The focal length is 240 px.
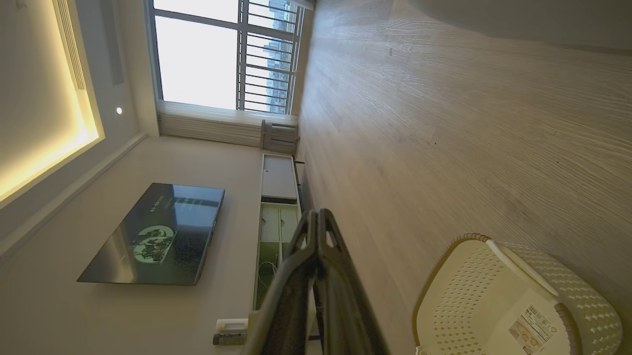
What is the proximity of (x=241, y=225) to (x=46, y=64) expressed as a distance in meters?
2.67

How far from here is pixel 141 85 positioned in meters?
3.73

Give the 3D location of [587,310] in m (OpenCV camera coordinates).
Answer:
(0.332, 0.161, 0.283)

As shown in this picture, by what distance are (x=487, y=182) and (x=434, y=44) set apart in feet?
1.60

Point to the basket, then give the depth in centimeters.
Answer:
(513, 296), 45.2 centimeters

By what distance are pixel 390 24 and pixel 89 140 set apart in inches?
144.09

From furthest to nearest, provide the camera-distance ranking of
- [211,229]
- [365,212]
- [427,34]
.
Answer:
1. [211,229]
2. [365,212]
3. [427,34]

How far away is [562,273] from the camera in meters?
0.34

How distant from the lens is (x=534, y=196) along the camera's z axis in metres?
0.45

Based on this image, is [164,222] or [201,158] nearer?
[164,222]

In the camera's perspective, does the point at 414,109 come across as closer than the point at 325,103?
Yes

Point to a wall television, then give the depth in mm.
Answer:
(158, 233), 2032 mm

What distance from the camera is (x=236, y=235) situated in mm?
2280

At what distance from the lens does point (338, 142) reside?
1720 mm

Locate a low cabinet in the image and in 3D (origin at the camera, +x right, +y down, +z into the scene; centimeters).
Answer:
(276, 197), at (-33.8, 17.1, 216.7)

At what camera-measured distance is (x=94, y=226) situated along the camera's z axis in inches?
83.96

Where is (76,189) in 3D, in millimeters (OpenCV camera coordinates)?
(-2467, 109, 2475)

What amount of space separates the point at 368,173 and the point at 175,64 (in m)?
4.29

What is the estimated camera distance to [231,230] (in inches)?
92.19

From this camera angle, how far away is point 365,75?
4.340 feet
